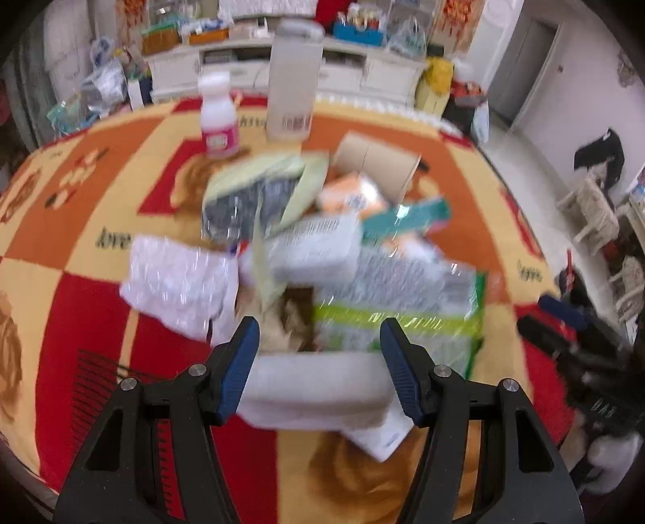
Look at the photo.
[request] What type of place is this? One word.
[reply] Indoors
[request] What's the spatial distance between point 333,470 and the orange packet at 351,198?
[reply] 21.3 cm
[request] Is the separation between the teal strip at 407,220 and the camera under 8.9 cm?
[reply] no
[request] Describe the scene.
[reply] A pile of wrappers, packets and a cardboard tube lies on a colourful patterned cloth, with two bottles standing behind it. Black gripper jaws reach in from the bottom edge. A white cabinet with assorted items on top stands in the background.
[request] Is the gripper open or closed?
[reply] It is open.
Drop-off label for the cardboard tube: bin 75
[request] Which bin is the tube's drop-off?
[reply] Bin 75
